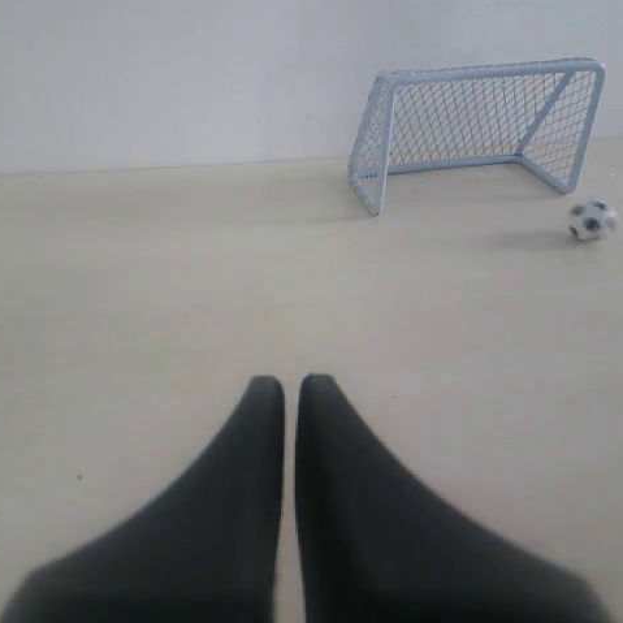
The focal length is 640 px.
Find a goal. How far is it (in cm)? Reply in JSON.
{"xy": [484, 72], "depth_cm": 57.3}
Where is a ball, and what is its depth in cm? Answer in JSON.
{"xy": [591, 220], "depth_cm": 52.4}
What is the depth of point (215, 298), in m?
0.485
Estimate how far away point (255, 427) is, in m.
0.093
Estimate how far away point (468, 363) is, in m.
0.413
